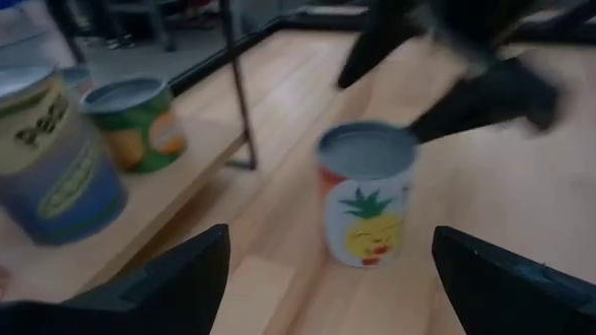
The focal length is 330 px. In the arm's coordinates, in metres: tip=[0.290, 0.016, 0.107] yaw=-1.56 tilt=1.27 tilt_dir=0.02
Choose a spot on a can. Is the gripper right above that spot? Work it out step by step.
Can: at (365, 148)
Spot straight below the gripper: below the picture
Offset right in the picture ≈ 0.024 m
Offset up in the picture ≈ 0.104 m
Picture right, in the arm's axes = (cos(yaw), sin(yaw)) = (cos(-1.56), sin(-1.56)) = (0.011, -1.000)
Picture up, in the arm's axes = (-sin(yaw), cos(yaw)) = (1.000, 0.011)
Move = offset right × picture right + offset up × picture up = 0.024 × (0.011, -1.000) + 0.104 × (1.000, 0.011) = (0.104, -0.023) m
Goal = tip + move = (0.290, 0.016) + (0.104, -0.023) = (0.394, -0.007) m
Length of the move = √(0.104² + (-0.023)²) = 0.107 m
Lined up (within 0.02 m)? 0.107 ≥ 0.02, so no
